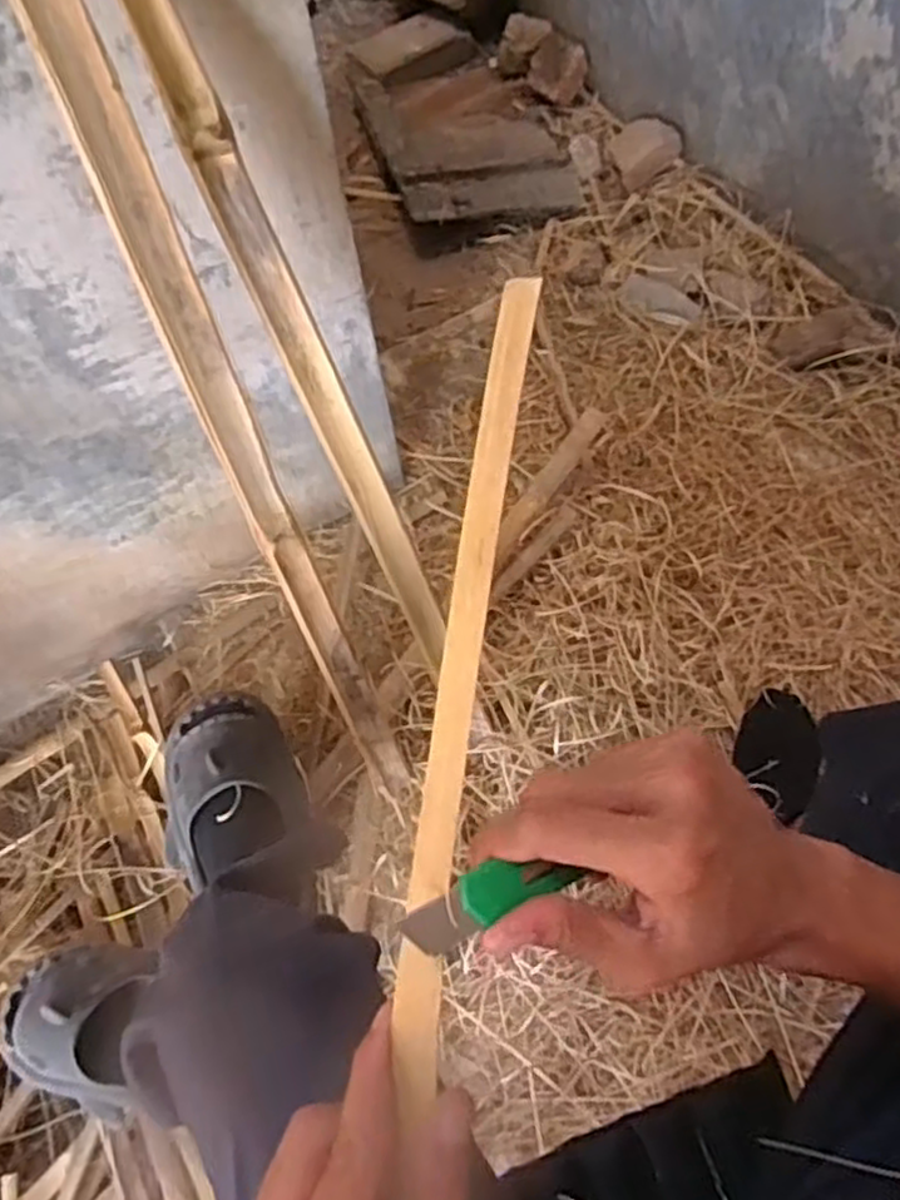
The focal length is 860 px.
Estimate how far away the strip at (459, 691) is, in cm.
31.1
